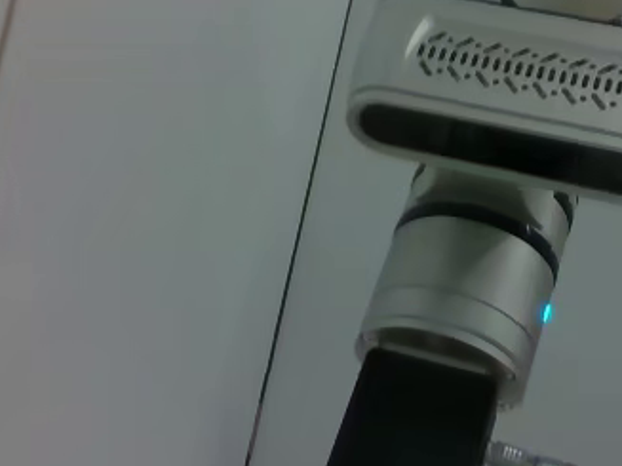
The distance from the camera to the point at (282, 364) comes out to 98 cm.
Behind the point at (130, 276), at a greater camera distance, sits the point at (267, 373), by 20 cm.
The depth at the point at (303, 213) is 99 cm.
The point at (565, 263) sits 91 cm from the camera.
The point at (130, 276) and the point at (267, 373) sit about 23 cm from each other.
